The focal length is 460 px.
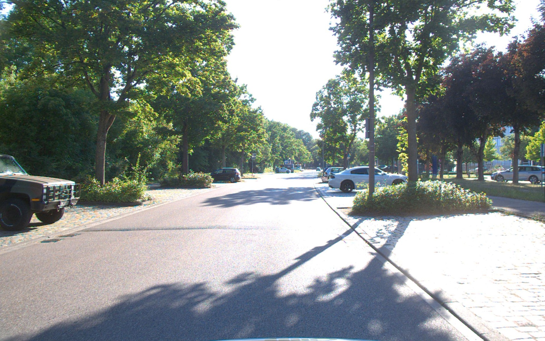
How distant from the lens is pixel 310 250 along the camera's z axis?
8961mm

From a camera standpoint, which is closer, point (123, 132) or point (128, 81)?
point (128, 81)

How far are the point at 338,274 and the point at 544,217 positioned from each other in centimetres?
822

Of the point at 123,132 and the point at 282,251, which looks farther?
the point at 123,132

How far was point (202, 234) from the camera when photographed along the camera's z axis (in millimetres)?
11006

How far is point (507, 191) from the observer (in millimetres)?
21136

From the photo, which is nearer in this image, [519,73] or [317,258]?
[317,258]

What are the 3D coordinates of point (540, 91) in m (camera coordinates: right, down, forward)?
(13.63, -3.77, 23.67)

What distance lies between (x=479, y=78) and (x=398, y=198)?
70.6ft

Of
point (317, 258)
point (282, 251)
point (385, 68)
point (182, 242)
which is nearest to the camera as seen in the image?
point (317, 258)

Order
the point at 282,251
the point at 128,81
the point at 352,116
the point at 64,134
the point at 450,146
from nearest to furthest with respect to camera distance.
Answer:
the point at 282,251
the point at 128,81
the point at 64,134
the point at 352,116
the point at 450,146

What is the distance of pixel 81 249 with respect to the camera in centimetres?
927

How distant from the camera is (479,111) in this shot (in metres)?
33.8

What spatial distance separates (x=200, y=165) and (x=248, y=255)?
59487 mm

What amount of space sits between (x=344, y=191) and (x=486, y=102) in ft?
42.3

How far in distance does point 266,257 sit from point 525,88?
21.8 m

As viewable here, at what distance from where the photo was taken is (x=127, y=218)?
1530 centimetres

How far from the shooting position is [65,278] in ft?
21.8

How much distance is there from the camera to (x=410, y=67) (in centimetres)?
1582

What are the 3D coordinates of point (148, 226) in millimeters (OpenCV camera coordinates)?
(-3664, 1582, 13035)

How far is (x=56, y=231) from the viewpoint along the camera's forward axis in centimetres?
1199

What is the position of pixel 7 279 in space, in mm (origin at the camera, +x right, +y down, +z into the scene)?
(-3924, 1550, 6670)

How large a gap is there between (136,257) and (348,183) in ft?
68.3
